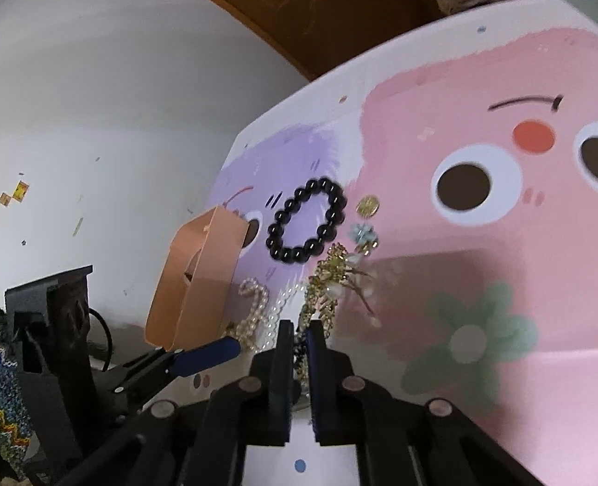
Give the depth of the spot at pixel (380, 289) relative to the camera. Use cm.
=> 17.9 centimetres
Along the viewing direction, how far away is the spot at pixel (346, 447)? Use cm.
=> 13.8 centimetres
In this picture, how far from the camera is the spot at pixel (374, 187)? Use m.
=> 0.226 metres
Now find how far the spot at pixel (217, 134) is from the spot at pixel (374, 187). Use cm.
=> 102.9 centimetres
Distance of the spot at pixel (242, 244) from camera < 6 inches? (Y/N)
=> N
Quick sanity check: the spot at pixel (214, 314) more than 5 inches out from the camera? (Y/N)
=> Y
